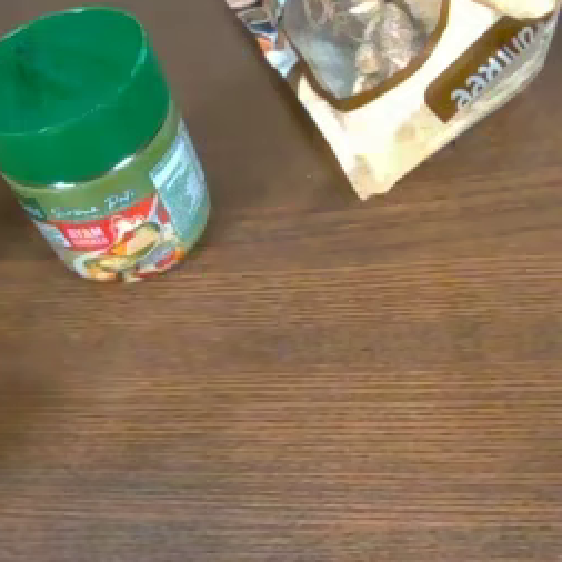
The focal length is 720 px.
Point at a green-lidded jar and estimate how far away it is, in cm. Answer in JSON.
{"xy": [67, 103], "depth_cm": 23.0}
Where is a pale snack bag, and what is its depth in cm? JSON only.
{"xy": [403, 29], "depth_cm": 29.4}
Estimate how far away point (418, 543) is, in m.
0.21
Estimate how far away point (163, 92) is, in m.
0.24
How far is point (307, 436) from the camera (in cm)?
23.3
